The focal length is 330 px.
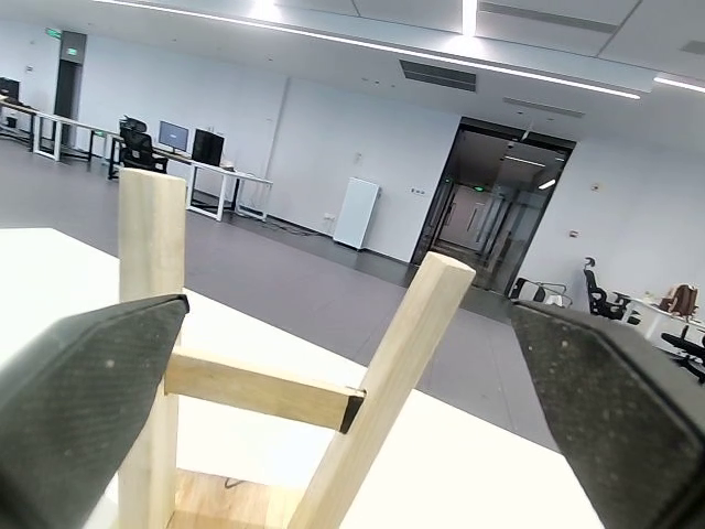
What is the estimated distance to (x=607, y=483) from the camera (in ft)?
0.200

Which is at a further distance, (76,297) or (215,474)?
(76,297)

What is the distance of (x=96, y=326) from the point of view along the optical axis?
62 millimetres

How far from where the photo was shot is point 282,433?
0.337 metres

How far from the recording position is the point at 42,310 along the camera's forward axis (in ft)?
1.358

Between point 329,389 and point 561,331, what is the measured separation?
14.2cm

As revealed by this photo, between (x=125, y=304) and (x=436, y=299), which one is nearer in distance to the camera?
(x=125, y=304)

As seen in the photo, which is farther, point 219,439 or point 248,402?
point 219,439

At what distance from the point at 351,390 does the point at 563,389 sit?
13.9 centimetres

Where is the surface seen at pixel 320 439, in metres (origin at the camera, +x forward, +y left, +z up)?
(0.346, 0.032, -0.161)

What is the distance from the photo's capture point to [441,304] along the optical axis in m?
0.178

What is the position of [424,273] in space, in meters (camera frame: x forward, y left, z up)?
(0.187, -0.041, 0.005)

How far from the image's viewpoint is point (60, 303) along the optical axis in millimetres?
439

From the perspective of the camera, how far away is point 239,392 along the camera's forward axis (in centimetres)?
18.9

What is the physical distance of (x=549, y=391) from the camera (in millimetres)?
78

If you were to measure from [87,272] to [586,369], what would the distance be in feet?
2.252

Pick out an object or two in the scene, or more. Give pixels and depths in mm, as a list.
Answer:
- standing legs (150, 248): 162 mm
